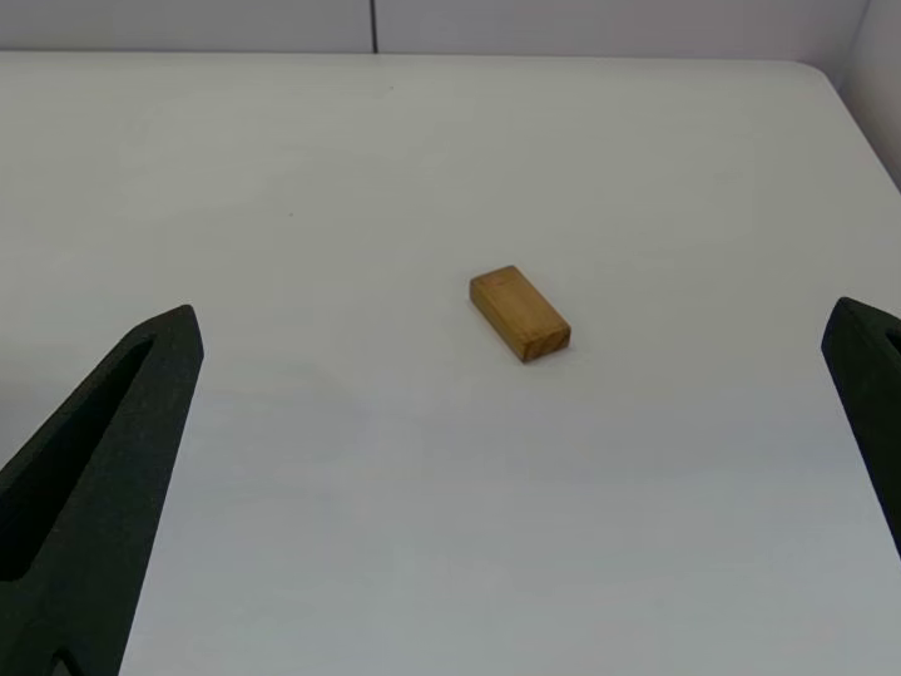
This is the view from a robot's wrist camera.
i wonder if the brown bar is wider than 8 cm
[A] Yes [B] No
[B]
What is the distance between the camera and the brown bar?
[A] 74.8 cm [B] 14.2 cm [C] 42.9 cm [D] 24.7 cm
[C]
